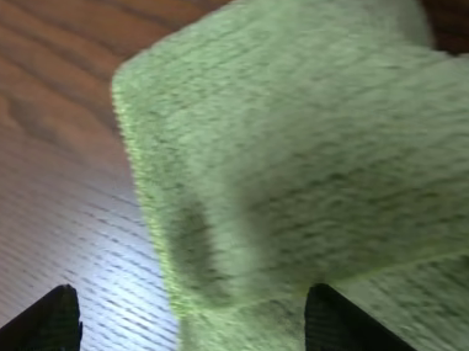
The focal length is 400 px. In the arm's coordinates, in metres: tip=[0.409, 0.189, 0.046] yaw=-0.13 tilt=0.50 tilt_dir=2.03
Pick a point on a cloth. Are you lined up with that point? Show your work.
Cloth: pixel (358, 161)
Spot straight below the gripper: (206, 293)
Offset right in the picture ≈ 0.038 m
Offset up in the picture ≈ 0.037 m
Picture right, in the arm's axes = (cos(yaw), sin(yaw)) = (cos(-0.13), sin(-0.13)) = (0.992, -0.130)
Picture up, in the arm's axes = (-sin(yaw), cos(yaw)) = (0.130, 0.992)
Move = offset right × picture right + offset up × picture up = 0.038 × (0.992, -0.130) + 0.037 × (0.130, 0.992) = (0.043, 0.032) m
Goal = tip + move = (0.409, 0.189) + (0.043, 0.032) = (0.452, 0.221) m
Length of the move = √(0.043² + 0.032²) = 0.054 m
Lined up (within 0.02 m)? 0.054 ≥ 0.02, so no
